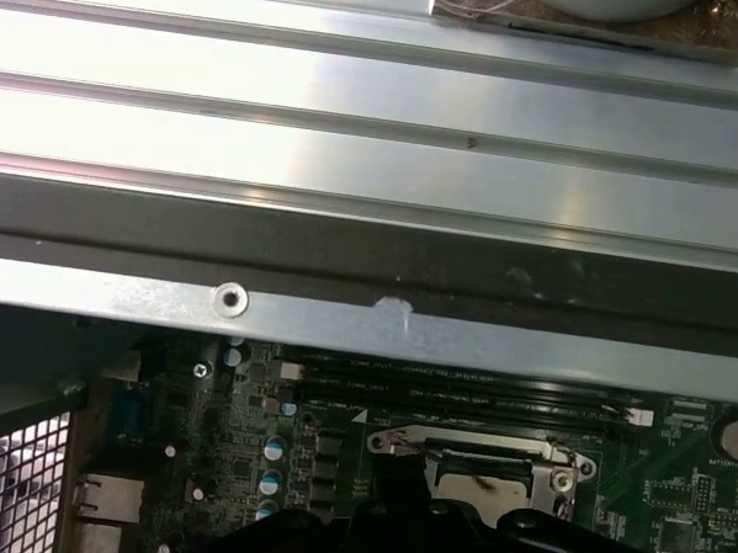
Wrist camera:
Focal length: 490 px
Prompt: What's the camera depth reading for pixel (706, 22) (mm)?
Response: Roughly 243 mm

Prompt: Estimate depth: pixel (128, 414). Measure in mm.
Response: Roughly 206 mm

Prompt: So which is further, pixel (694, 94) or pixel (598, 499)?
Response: Pixel (694, 94)

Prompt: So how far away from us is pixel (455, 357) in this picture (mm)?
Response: Roughly 69 mm

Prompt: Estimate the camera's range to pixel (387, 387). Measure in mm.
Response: Roughly 216 mm

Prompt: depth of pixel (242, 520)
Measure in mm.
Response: Roughly 213 mm

